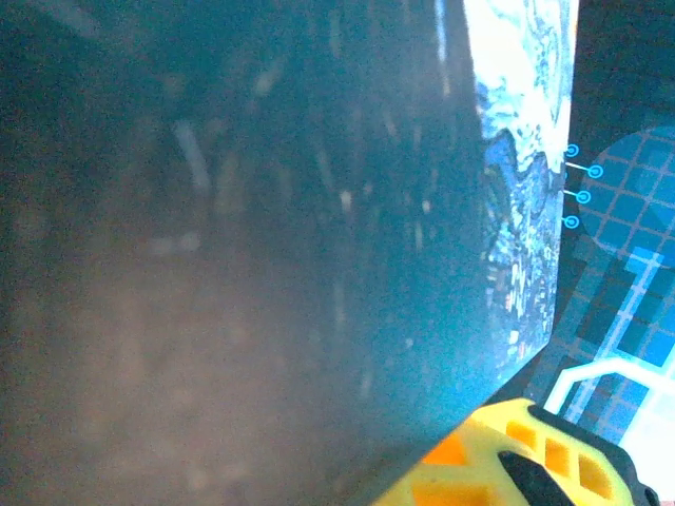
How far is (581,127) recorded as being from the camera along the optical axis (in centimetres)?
56.2

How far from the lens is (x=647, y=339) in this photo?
20.60 inches

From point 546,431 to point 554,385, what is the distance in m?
0.523

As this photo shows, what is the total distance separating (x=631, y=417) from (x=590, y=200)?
29.0cm

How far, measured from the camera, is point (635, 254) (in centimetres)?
53.1

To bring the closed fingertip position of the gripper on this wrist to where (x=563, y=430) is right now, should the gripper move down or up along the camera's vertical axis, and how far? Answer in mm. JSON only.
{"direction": "down", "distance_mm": 22}

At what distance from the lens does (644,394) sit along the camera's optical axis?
52.3 cm

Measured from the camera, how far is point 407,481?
56 mm

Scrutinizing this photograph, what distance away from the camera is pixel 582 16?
1.850ft

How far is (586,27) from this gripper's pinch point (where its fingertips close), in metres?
0.675

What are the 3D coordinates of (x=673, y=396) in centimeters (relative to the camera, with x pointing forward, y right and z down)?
(51.0, 42.1, 18.1)

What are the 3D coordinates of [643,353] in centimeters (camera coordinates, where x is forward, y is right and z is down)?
(52.5, 39.6, 13.1)

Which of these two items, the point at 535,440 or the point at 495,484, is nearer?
the point at 495,484

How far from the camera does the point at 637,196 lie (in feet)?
1.744

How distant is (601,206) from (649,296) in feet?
0.429

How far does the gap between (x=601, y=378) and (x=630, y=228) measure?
0.204m

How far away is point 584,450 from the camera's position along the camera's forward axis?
124 mm

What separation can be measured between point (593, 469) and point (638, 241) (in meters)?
0.523

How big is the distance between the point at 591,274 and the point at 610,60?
29.0cm

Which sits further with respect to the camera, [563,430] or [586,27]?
[586,27]

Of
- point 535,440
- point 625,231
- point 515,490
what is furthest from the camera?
point 625,231

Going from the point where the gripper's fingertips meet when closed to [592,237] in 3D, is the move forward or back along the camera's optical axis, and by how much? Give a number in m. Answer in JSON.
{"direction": "forward", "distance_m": 0.461}

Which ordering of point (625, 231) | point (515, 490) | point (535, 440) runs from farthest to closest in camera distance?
point (625, 231) > point (535, 440) > point (515, 490)

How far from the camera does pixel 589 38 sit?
1.835 feet

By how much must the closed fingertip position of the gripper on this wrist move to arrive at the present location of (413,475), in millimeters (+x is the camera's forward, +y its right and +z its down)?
(-36, 9, -3)

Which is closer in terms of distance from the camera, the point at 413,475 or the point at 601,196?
the point at 413,475

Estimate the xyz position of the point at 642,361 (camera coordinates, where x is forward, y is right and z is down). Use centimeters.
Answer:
(52.5, 39.5, 14.1)
